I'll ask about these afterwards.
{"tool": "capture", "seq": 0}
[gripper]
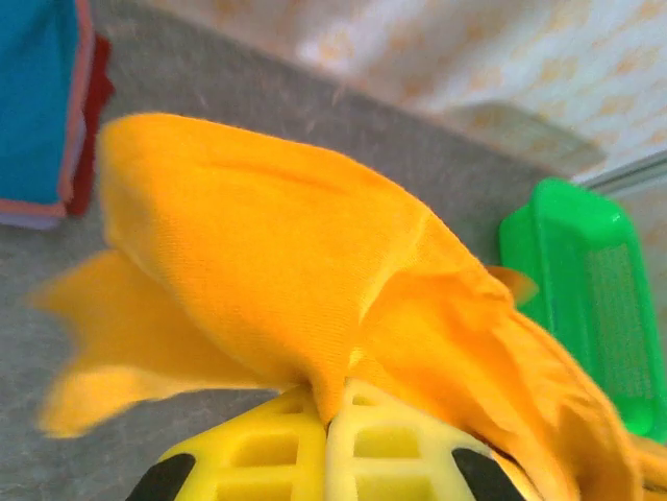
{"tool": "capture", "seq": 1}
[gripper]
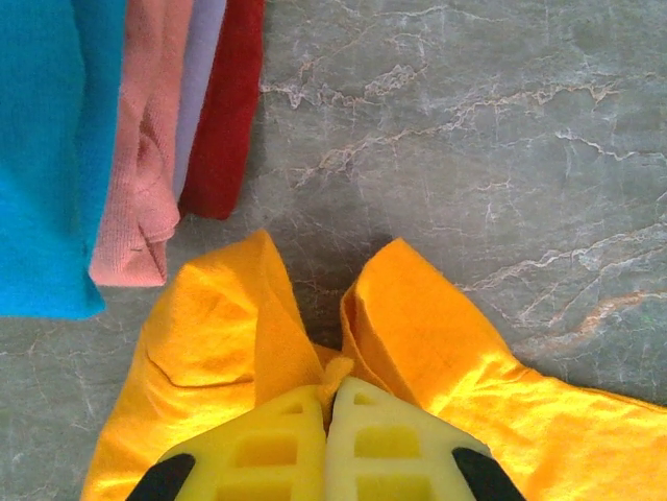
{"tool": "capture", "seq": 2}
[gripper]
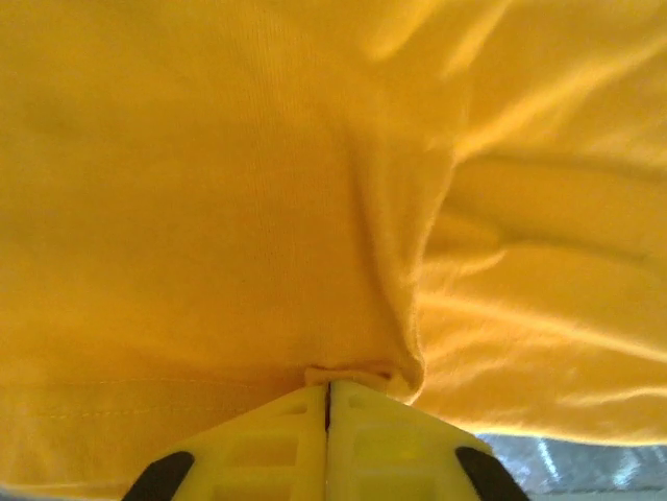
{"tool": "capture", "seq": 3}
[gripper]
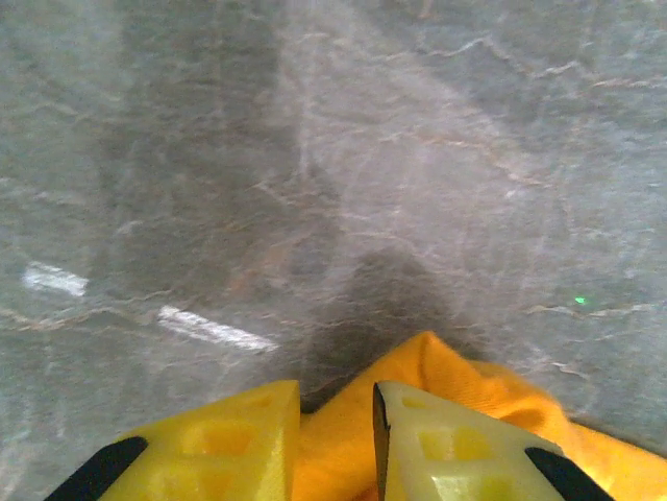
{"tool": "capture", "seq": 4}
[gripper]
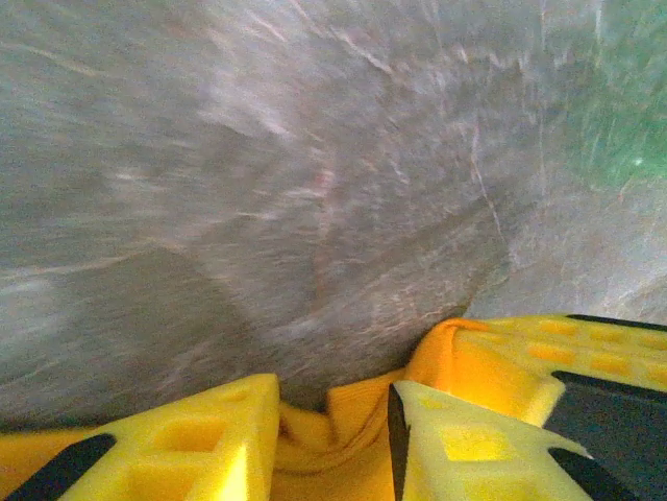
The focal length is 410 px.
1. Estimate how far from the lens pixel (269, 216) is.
0.08 m.
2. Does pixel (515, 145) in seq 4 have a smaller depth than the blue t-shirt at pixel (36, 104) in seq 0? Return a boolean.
True
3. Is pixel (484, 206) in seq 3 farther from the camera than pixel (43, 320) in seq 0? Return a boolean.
False
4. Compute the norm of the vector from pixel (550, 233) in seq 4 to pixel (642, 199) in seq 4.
0.04 m.
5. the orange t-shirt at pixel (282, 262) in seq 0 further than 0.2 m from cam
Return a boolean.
False
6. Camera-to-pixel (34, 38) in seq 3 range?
0.07 m.
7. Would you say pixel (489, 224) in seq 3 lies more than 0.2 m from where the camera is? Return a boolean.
False
